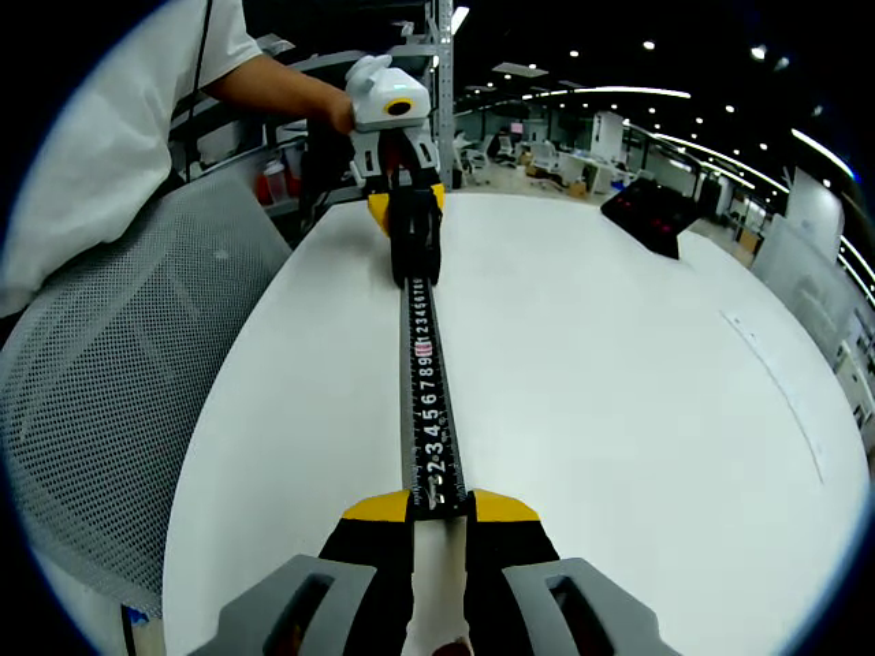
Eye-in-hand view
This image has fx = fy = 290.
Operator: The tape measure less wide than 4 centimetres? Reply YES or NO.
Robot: YES
